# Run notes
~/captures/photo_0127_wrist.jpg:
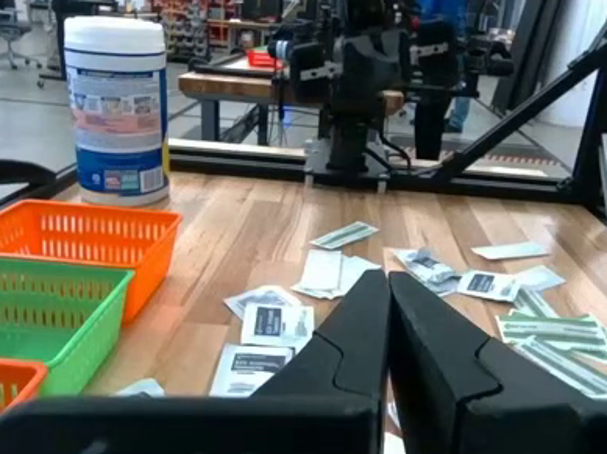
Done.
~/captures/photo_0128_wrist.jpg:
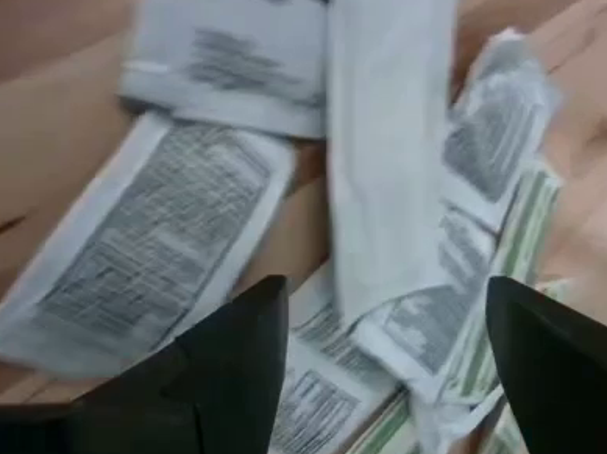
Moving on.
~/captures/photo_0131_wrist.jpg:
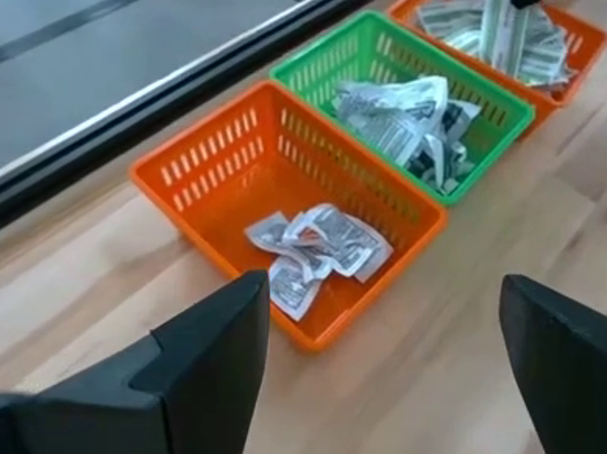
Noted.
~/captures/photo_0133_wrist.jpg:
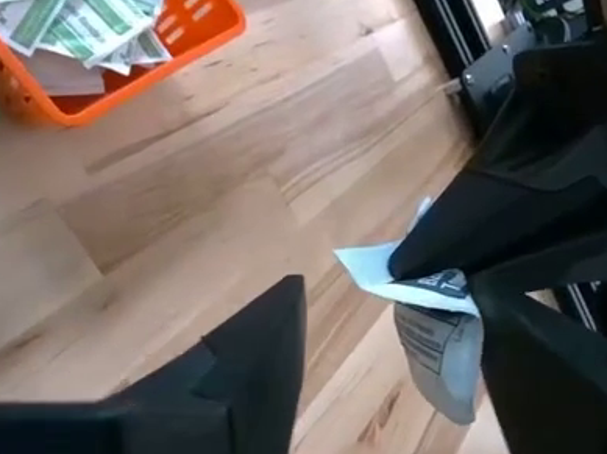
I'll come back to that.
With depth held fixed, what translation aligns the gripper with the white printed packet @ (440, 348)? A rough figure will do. Right 1 cm / down 1 cm.
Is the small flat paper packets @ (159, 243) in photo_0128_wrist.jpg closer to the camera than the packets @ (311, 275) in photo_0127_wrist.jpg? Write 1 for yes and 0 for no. 1
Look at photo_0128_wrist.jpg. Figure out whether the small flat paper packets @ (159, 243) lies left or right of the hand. Left.
